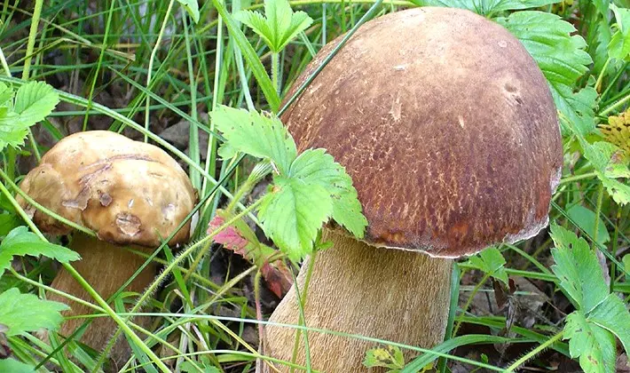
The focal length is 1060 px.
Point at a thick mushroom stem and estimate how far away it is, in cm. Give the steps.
Position in the image: (105, 282)
Opposite edges: (90, 346), (107, 242)
Size in the image = √((107 - 90)² + (346 - 242)²) = 105 px
True size ≈ 4.6 cm
Distance from the camera = focal length × true size / size in the image = 1060 × 4.6 / 105 = 46.4 cm
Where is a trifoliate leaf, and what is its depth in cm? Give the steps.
Position in the image: (557, 61)
Opposite edges: (529, 11), (593, 129)
Size in the image = √((593 - 529)² + (129 - 11)²) = 134 px
True size ≈ 5.5 cm
Distance from the camera = focal length × true size / size in the image = 1060 × 5.5 / 134 = 43.5 cm
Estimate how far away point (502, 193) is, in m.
0.360
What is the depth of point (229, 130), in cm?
33.8
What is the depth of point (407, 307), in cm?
41.1
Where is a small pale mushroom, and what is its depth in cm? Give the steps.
Position in the image: (109, 210)
Opposite edges: (98, 349), (114, 132)
Size in the image = √((114 - 98)² + (349 - 132)²) = 218 px
True size ≈ 8.9 cm
Distance from the camera = focal length × true size / size in the image = 1060 × 8.9 / 218 = 43.3 cm
